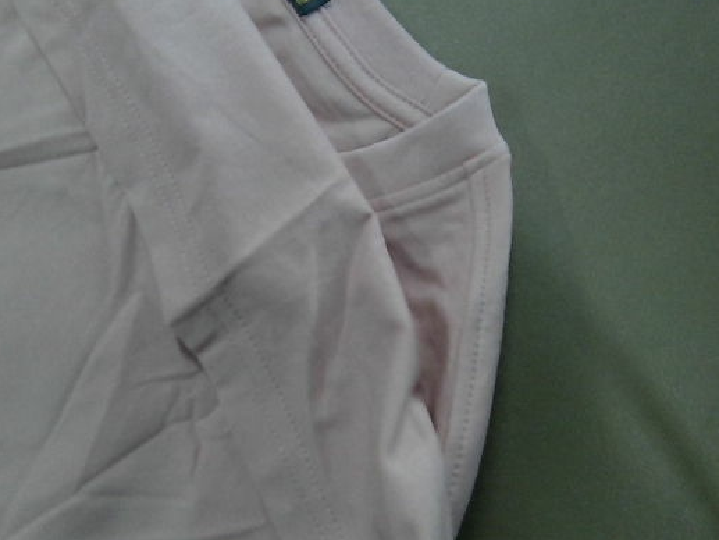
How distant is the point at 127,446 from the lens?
0.620 ft

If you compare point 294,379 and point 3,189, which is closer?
point 294,379

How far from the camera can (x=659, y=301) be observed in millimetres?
183

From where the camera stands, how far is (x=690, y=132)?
7.32 inches

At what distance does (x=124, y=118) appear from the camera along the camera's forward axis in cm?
19.6

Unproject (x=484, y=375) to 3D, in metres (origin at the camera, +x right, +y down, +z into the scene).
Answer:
(0.034, 0.029, 0.178)

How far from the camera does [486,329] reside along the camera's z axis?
0.181 m

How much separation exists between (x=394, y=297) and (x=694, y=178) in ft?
0.307

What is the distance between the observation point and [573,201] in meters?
0.187

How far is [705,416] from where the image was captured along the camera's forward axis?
17.9cm

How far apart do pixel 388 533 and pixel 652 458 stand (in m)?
0.077

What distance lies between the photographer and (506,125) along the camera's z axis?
191 millimetres

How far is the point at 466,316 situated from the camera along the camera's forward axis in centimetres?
18.3

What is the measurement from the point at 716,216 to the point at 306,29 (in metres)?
0.133

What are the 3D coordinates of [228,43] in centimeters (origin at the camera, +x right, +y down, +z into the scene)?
(-4.0, -7.0, 19.6)

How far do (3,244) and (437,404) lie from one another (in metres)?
0.141

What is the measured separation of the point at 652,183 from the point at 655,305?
0.116 ft

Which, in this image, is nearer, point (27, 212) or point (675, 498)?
point (675, 498)

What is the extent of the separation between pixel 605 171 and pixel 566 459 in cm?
8.3

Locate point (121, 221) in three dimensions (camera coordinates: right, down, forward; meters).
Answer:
(-0.073, -0.015, 0.196)
